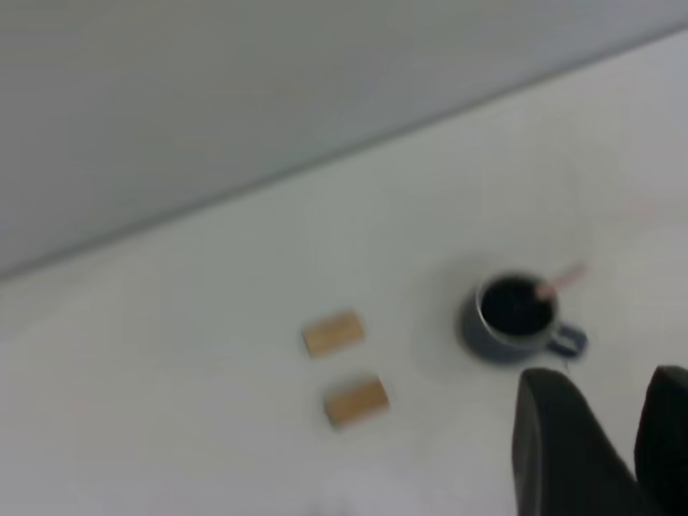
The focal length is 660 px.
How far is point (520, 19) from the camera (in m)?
0.715
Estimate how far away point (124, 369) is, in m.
0.698
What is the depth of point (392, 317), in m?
0.716
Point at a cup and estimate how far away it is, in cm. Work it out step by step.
Pixel: (507, 327)
Opposite edges: (520, 272), (526, 357)
Size in pixels = sqrt((526 - 520)^2 + (357 - 272)^2) = 85 px
Real size: about 8.6 cm
Depth = focal length * real size / size in pixels = 660 * 8.6 / 85 = 66.8 cm
